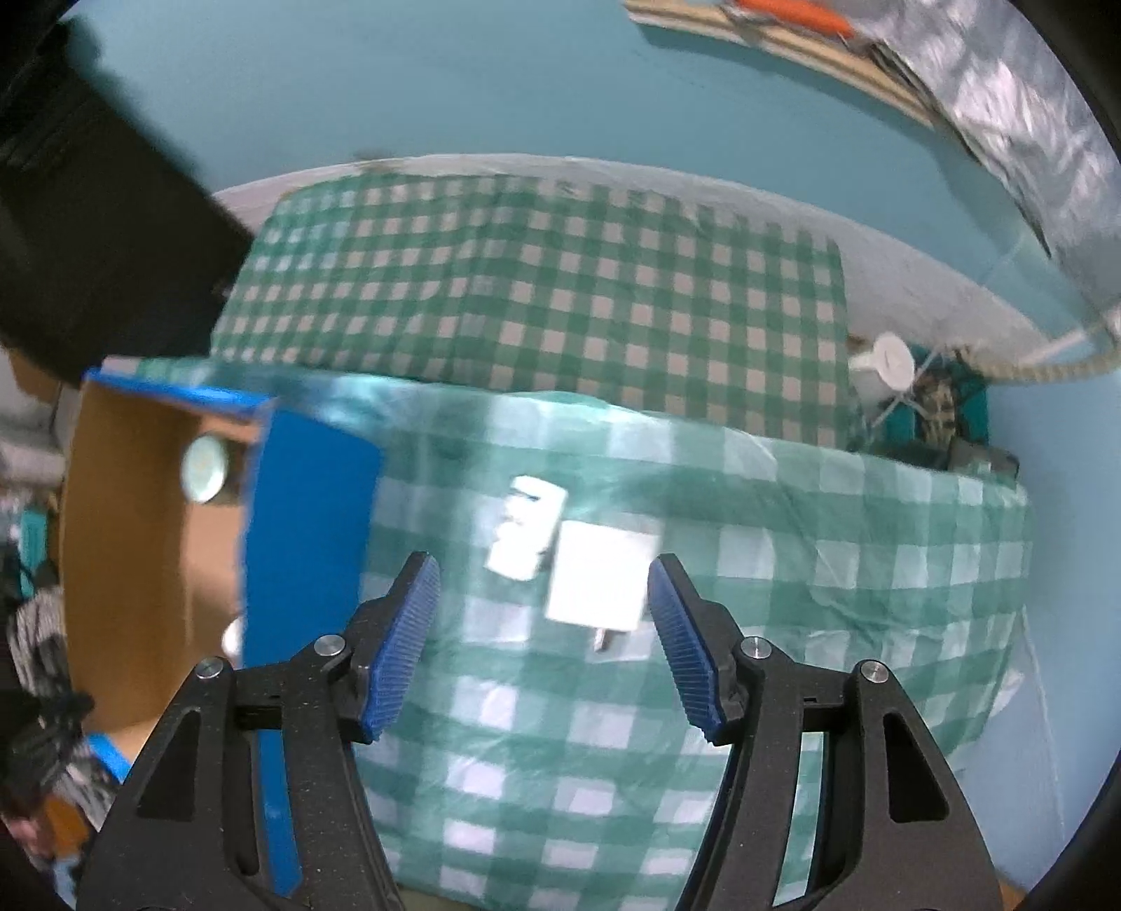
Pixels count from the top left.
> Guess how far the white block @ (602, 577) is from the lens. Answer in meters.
0.200 m
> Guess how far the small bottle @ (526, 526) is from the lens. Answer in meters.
0.208 m
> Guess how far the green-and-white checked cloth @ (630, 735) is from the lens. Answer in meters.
0.209 m
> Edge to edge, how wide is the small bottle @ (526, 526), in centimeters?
2.9 cm
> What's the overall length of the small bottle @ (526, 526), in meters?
0.051 m
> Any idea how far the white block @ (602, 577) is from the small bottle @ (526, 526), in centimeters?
4.4 cm
